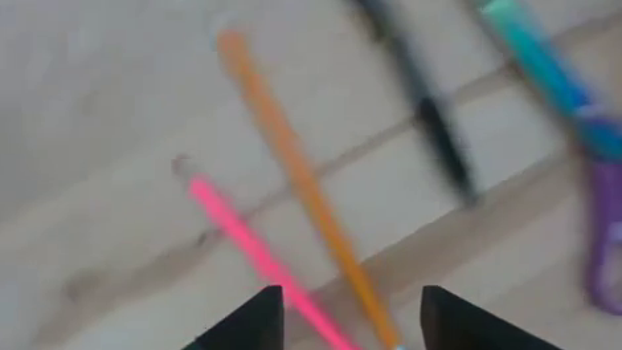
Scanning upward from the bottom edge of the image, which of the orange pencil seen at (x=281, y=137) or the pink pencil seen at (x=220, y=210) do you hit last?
the orange pencil

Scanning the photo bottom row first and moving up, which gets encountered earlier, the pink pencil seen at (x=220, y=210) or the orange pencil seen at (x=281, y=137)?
the pink pencil

